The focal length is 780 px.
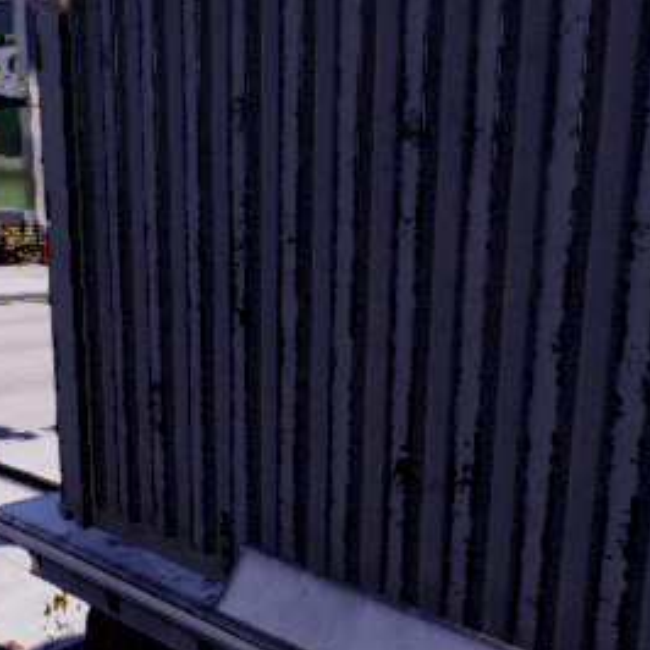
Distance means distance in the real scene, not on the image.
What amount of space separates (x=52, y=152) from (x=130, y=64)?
2.10 feet

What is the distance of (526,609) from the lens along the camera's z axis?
8.13ft

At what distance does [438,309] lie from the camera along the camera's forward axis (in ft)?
8.73

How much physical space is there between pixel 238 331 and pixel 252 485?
0.66 metres

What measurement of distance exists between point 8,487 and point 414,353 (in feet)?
24.9

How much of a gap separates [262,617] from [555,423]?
1513 mm

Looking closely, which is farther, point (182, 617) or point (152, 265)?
point (152, 265)

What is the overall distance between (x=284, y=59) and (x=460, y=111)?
79 cm

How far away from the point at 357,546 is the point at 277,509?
432 mm

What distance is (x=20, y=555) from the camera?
24.0 feet

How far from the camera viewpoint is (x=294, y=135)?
3002 mm

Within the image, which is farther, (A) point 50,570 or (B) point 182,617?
(A) point 50,570

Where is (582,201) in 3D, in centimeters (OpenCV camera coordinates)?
(77, -36, 226)

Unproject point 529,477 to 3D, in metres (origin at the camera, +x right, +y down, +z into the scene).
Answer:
(0.67, 0.50, 2.43)

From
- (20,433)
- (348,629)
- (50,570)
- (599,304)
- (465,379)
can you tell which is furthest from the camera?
(20,433)

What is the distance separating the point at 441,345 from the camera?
8.75 ft

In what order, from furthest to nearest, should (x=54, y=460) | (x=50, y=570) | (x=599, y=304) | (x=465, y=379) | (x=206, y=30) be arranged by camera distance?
(x=54, y=460) → (x=50, y=570) → (x=206, y=30) → (x=465, y=379) → (x=599, y=304)

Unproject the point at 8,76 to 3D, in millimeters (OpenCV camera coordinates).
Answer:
(-14588, -11541, 40712)

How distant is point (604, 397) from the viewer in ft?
7.44

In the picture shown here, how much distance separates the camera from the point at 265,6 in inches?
122

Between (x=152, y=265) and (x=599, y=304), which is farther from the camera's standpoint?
(x=152, y=265)

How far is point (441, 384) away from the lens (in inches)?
106

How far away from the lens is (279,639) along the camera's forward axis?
9.96 feet
